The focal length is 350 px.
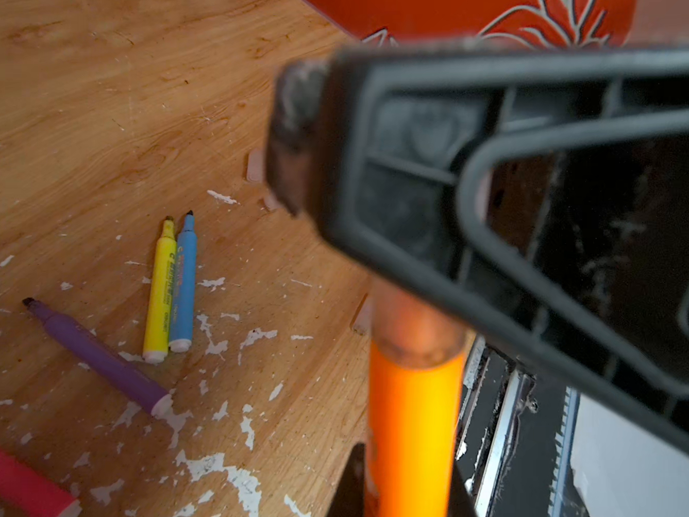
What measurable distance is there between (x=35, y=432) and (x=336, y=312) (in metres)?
0.215

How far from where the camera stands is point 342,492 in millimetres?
66

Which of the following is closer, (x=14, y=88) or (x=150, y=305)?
(x=150, y=305)

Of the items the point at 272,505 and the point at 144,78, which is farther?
the point at 144,78

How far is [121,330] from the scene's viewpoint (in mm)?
290

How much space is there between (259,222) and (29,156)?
194mm

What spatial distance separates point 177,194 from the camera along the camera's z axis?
1.181 feet

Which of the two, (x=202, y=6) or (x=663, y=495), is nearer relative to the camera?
(x=663, y=495)

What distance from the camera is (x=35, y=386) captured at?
0.860ft

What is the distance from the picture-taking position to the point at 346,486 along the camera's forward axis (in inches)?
2.65

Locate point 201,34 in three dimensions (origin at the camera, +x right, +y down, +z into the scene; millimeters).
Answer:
(-181, -272, 487)

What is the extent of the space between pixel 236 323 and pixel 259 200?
0.128 metres

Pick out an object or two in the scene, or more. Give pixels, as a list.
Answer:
- orange pen (409, 436)
- clear pen cap (418, 323)

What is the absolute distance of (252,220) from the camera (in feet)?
1.200

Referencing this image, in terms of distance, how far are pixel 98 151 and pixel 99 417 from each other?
228mm

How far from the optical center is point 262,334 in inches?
12.26

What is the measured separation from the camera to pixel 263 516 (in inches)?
9.84

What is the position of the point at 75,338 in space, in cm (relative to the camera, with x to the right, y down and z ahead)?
(-18.3, 5.2, 26.9)
